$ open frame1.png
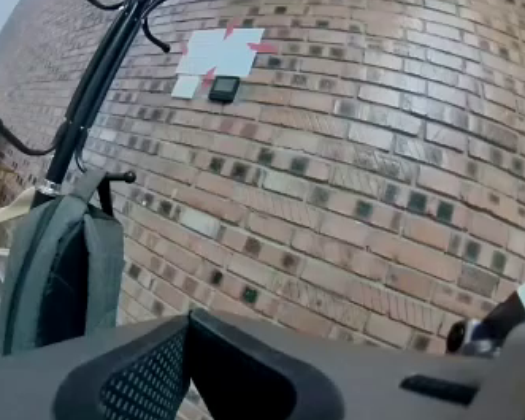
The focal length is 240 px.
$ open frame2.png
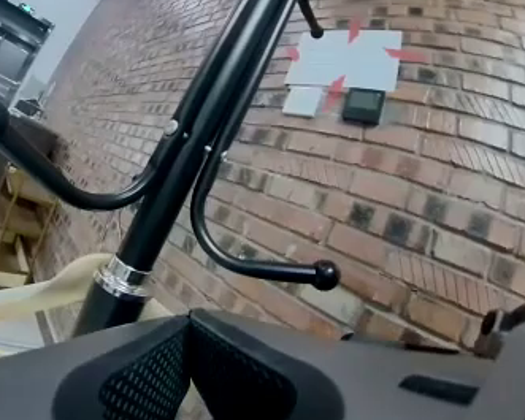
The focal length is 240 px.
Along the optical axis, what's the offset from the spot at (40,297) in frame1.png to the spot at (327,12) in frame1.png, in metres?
by 0.457 meters
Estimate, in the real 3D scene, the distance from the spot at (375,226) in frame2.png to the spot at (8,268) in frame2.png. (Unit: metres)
1.794 meters or so.
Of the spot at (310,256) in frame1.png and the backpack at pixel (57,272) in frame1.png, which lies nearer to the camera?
The backpack at pixel (57,272) in frame1.png, I think.
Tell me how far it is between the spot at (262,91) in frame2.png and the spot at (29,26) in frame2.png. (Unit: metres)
~4.558 meters
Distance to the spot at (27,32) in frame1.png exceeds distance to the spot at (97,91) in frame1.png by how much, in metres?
by 0.990 meters
